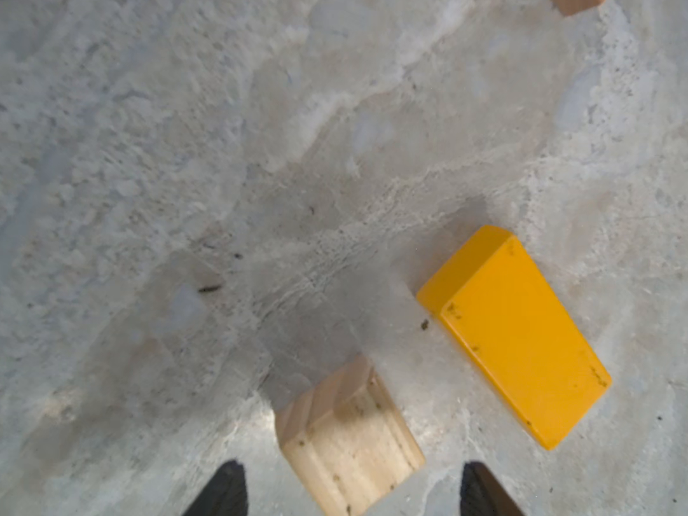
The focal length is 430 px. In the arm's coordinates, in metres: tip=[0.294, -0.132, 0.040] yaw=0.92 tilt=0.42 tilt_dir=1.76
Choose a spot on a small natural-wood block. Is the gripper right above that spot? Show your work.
Small natural-wood block: pixel (349, 441)
Where the gripper would land: (342, 445)
Error right in the image ~ 0.002 m
Error up in the image ~ 0.001 m
Image right, in the arm's axes = (cos(yaw), sin(yaw)) = (cos(0.92), sin(0.92)) = (0.606, 0.796)
Image up, in the arm's axes = (-sin(yaw), cos(yaw)) = (-0.796, 0.606)
Move = error right * image right + error up * image up = 0.002 * (0.606, 0.796) + 0.001 * (-0.796, 0.606) = (0.000, 0.002) m
Target = tip + move = (0.294, -0.132) + (0.000, 0.002) = (0.294, -0.130) m
Distance to move = sqrt(0.000**2 + 0.002**2) = 0.002 m
Lined up (within 0.02 m)? 0.002 < 0.02, so yes
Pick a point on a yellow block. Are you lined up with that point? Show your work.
Yellow block: pixel (513, 334)
Where the gripper would land: (342, 445)
Error right in the image ~ 0.047 m
Error up in the image ~ 0.022 m
Image right, in the arm's axes = (cos(yaw), sin(yaw)) = (cos(0.92), sin(0.92)) = (0.606, 0.796)
Image up, in the arm's axes = (-sin(yaw), cos(yaw)) = (-0.796, 0.606)
Move = error right * image right + error up * image up = 0.047 * (0.606, 0.796) + 0.022 * (-0.796, 0.606) = (0.011, 0.051) m
Target = tip + move = (0.294, -0.132) + (0.011, 0.051) = (0.305, -0.081) m
Distance to move = sqrt(0.011**2 + 0.051**2) = 0.052 m
Lined up (within 0.02 m)? 0.052 >= 0.02, so no
